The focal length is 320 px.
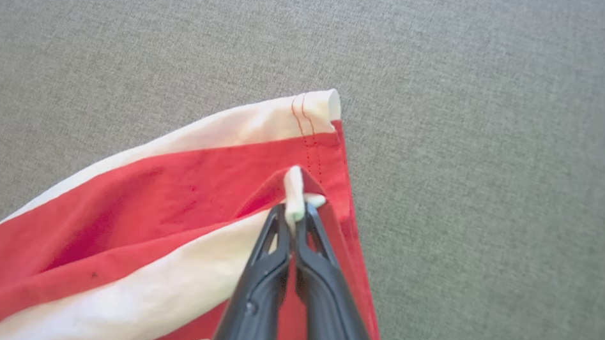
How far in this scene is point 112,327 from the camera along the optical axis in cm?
13.9

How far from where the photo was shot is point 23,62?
0.240 meters

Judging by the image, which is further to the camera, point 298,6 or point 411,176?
point 298,6

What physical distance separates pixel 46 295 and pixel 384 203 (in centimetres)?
17.8

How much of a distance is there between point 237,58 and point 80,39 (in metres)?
0.135

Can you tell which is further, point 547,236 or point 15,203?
point 15,203

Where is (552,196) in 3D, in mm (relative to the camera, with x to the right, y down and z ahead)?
(109, 11, 139)

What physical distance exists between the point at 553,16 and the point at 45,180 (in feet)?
1.039

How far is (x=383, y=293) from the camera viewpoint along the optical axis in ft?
0.473

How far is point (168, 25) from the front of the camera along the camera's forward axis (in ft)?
0.686

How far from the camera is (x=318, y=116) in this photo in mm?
164

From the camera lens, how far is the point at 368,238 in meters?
0.151

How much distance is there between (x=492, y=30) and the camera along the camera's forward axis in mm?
164

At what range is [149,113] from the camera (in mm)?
196

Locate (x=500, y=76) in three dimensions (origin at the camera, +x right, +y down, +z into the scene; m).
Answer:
(0.095, -0.045, 0.157)

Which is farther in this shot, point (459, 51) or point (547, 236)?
point (459, 51)

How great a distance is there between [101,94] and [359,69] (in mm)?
171

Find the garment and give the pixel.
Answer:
(133, 249)
